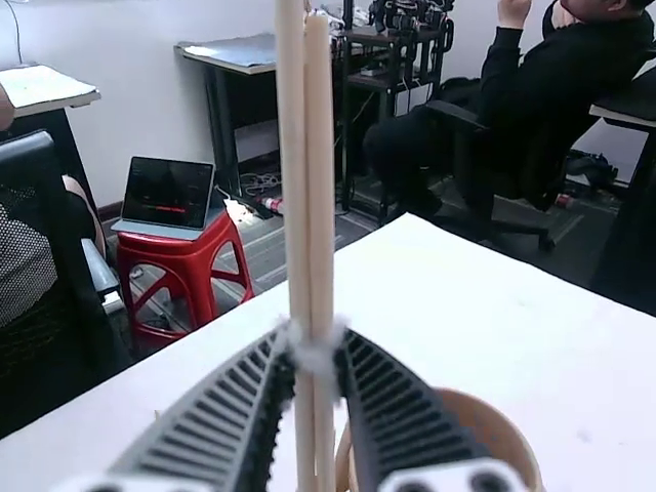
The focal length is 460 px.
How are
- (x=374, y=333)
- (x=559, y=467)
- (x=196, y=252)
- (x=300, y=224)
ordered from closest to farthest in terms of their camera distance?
1. (x=300, y=224)
2. (x=559, y=467)
3. (x=374, y=333)
4. (x=196, y=252)

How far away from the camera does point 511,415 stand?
423 millimetres

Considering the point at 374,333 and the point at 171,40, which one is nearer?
the point at 374,333

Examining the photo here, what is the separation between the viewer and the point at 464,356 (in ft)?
1.594

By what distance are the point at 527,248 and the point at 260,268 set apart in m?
1.161

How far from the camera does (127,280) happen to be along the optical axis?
1.394m

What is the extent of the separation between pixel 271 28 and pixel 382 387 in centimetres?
256.1

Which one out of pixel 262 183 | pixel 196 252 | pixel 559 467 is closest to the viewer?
pixel 559 467

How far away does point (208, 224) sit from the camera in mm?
1340

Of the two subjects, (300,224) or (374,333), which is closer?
(300,224)

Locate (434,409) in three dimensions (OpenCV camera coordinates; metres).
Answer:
(0.021, 0.033, 0.094)

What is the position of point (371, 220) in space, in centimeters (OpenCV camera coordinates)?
(20.8, -12.9, 225.2)

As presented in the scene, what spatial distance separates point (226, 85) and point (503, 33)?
1.255m

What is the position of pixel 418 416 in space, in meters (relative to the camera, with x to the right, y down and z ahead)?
(0.018, 0.034, 0.093)

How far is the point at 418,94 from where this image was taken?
2.125 m

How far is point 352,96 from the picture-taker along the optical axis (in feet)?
7.259

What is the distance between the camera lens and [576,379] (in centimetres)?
45.6

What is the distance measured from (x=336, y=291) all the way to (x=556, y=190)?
4.632 ft

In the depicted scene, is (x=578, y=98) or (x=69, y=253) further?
(x=578, y=98)

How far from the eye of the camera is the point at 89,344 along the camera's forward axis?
2.238 feet

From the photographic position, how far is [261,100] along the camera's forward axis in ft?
7.591

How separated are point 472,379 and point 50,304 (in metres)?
0.548

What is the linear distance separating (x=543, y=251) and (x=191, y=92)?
1.772 meters
